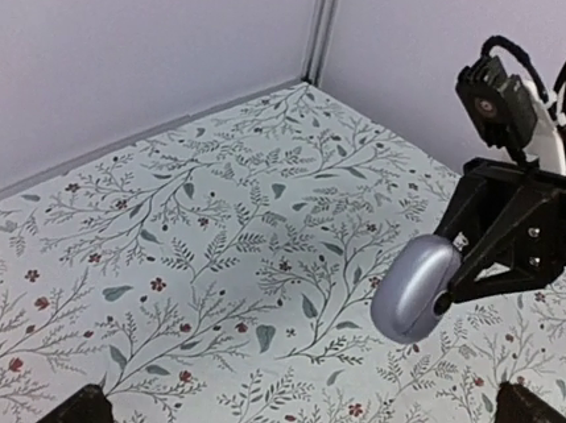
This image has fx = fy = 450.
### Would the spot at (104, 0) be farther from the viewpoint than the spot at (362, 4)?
No

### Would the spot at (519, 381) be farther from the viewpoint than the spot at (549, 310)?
No

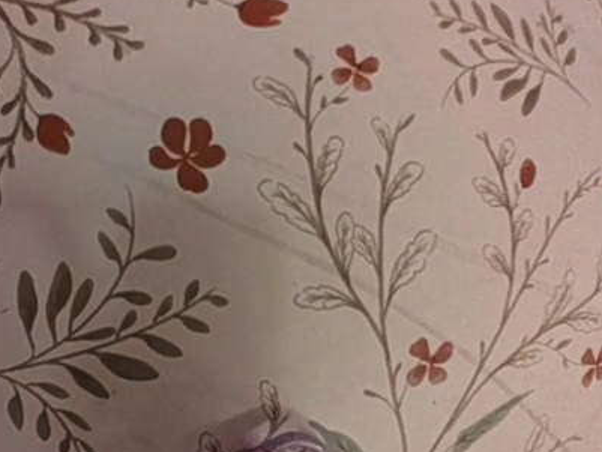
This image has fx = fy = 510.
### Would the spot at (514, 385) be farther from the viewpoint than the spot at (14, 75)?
Yes

